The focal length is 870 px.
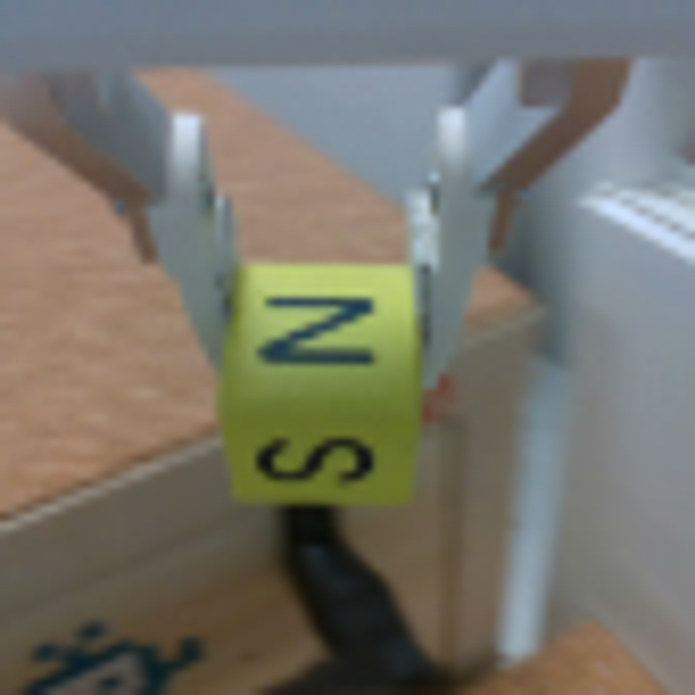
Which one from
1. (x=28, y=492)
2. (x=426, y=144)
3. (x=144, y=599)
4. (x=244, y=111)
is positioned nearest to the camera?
(x=28, y=492)

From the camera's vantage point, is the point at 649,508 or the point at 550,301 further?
the point at 550,301

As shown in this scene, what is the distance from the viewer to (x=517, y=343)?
364 mm

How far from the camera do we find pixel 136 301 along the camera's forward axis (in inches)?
13.88

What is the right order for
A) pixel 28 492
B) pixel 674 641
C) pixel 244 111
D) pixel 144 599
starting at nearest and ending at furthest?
pixel 28 492 → pixel 144 599 → pixel 674 641 → pixel 244 111

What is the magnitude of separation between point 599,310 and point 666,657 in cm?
19.2

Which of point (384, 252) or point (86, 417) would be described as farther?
point (384, 252)

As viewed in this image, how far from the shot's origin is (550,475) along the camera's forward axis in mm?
768

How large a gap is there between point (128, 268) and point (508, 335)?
163mm

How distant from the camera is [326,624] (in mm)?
325

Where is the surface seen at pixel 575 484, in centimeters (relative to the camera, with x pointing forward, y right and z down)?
(46.4, 11.6, 7.2)

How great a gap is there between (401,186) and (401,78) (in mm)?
110

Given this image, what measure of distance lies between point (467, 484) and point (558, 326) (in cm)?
60.8

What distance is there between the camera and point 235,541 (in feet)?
1.082

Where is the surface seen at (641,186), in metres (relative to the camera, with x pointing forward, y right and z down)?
(0.387, 0.126, -0.072)

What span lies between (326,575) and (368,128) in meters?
0.631

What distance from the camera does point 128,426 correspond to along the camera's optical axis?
29.5 cm

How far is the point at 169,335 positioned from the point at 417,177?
578 mm

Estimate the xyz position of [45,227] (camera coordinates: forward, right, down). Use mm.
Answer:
(401, -142, -56)

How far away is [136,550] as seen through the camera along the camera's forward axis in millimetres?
302

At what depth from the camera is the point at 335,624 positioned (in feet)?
1.052

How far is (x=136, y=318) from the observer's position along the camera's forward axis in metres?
0.344

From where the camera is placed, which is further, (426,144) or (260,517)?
(426,144)
